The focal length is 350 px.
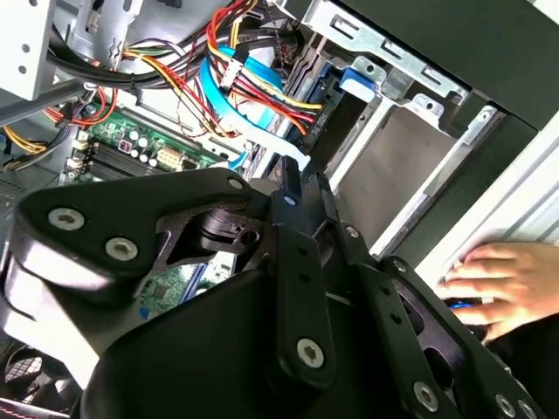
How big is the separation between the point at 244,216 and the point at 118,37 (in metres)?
0.208

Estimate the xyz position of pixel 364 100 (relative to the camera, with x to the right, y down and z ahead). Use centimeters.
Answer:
(4.1, -5.1, 16.6)

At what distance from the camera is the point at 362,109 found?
6.92 inches

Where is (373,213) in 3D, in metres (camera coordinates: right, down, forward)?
(0.073, 0.004, 0.265)

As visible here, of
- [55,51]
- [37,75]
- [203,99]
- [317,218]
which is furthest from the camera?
[203,99]

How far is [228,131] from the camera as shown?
0.274 metres

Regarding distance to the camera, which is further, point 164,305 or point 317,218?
point 164,305

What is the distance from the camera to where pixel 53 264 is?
6.4cm

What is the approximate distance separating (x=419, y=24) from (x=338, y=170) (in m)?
0.078

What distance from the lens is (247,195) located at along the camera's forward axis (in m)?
0.112

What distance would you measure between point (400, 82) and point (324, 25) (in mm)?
51

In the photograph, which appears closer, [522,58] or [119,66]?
[522,58]

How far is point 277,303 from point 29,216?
0.170ft

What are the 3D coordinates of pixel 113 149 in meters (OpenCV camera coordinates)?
(-0.154, -0.054, 0.320)

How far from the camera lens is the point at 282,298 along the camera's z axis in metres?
0.075

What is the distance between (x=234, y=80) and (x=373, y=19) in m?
0.065

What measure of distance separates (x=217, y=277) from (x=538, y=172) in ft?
1.203

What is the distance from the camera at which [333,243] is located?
12.3 cm

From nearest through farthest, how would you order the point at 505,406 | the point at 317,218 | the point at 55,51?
the point at 505,406
the point at 317,218
the point at 55,51

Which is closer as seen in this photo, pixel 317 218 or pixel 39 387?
pixel 317 218

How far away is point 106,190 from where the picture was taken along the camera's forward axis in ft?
0.267

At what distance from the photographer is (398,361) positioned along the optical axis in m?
0.073

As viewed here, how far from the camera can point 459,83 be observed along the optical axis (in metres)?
0.155
